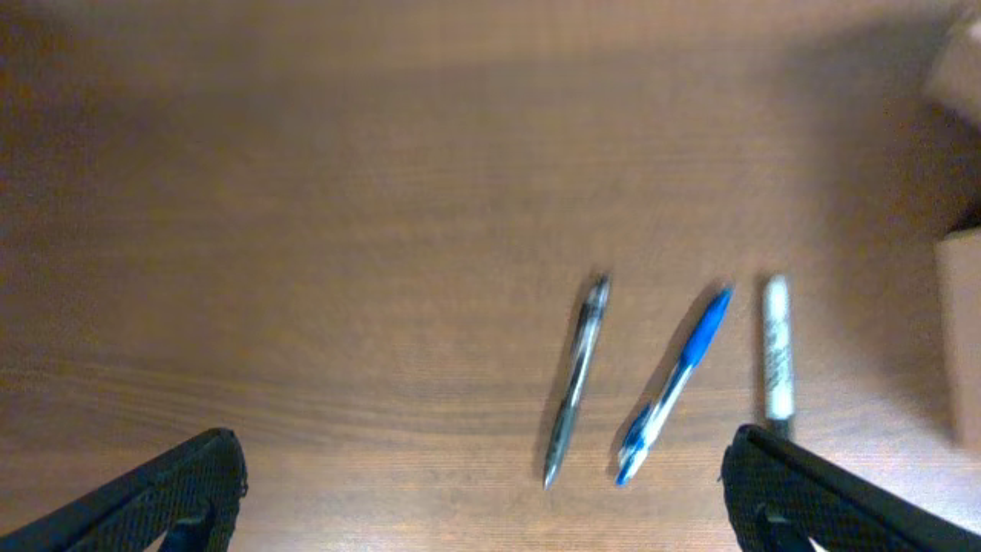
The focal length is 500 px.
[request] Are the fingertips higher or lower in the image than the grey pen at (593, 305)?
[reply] lower
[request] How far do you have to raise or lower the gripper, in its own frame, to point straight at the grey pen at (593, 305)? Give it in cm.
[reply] down by 8.6 cm
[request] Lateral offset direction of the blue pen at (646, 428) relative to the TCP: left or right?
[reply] right
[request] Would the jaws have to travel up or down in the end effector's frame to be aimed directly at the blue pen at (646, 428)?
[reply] down
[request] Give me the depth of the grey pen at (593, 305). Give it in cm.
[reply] 32.3 cm
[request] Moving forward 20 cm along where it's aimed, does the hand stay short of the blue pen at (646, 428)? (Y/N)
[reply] N
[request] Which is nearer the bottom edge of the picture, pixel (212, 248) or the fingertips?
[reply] the fingertips
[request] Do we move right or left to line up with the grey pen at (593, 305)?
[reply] right
